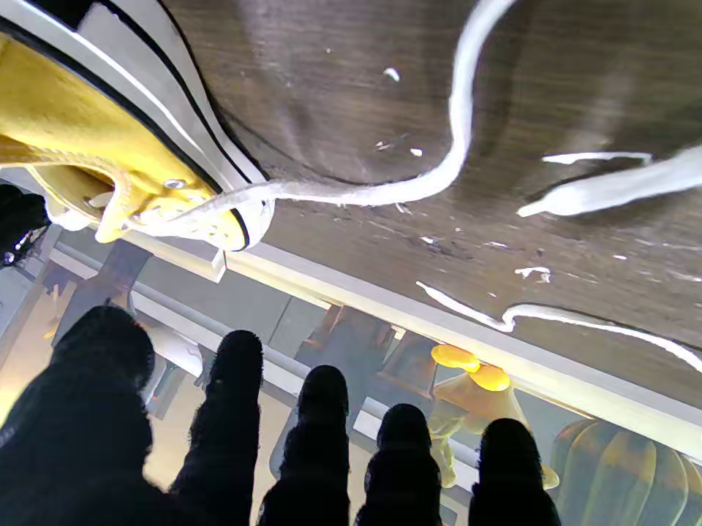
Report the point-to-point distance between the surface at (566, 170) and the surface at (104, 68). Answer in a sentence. The real-world distance between the surface at (566, 170) and the surface at (104, 68) is approximately 5.4 inches.
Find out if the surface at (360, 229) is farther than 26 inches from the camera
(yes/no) No
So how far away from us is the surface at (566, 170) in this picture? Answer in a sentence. The surface at (566, 170) is at a depth of 4.8 inches.
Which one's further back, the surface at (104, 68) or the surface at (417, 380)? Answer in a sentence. As for the surface at (104, 68) and the surface at (417, 380), the farther away is the surface at (417, 380).
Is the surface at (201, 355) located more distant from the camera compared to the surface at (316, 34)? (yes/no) Yes
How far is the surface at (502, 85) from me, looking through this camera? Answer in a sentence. Measured from the camera, the surface at (502, 85) is 3.9 inches away.
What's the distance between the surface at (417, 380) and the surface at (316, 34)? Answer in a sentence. The direct distance between the surface at (417, 380) and the surface at (316, 34) works out to 16.2 inches.
